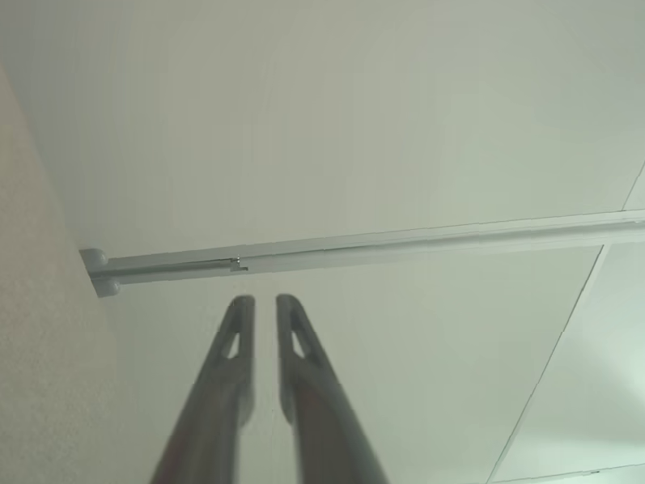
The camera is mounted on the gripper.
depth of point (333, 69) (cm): 58.9
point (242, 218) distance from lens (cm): 69.9
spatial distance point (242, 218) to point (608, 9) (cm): 59.7
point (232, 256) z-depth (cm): 73.0
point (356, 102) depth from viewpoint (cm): 61.6
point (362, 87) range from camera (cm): 60.6
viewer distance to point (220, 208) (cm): 68.1
